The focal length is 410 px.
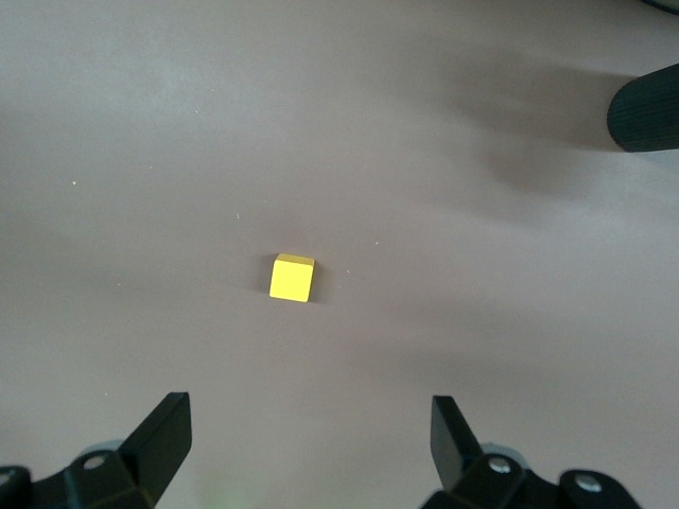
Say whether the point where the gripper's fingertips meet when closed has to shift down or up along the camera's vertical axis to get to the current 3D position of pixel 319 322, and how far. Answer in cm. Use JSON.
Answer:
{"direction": "down", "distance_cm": 3.6}

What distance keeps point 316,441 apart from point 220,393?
164mm

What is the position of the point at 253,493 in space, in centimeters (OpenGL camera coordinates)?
(-14.1, -37.5, -64.3)

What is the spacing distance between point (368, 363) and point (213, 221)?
0.984ft

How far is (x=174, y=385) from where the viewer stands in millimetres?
606

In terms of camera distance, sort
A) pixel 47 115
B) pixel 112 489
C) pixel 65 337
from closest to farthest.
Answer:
pixel 112 489
pixel 47 115
pixel 65 337

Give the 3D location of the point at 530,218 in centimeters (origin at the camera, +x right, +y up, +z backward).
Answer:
(26.2, 5.2, -56.7)

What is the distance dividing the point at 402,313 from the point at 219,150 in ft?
1.109

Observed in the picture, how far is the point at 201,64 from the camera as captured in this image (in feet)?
1.718

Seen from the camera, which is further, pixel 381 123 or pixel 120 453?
pixel 381 123

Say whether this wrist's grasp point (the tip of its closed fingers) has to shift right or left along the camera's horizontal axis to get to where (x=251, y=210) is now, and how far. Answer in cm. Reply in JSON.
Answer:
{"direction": "left", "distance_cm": 11.2}

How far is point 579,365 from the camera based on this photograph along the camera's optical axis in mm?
609

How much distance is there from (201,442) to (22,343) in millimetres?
296

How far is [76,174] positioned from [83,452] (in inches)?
16.55

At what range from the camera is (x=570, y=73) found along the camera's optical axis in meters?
0.532

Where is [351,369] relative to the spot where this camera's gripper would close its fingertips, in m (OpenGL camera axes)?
(0.025, -0.107, -0.441)

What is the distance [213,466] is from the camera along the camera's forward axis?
632mm

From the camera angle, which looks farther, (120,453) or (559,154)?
(559,154)

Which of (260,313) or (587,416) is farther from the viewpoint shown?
(587,416)

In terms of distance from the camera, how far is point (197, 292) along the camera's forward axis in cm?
57.9

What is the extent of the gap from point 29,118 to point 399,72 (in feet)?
1.598

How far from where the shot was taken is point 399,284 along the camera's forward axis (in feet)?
1.908

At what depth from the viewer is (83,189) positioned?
0.550 m

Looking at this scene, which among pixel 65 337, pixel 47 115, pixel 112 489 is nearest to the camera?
pixel 112 489

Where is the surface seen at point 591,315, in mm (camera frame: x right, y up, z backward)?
(364, -87, -595)

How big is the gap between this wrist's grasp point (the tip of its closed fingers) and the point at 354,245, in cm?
41.4

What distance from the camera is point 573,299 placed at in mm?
590
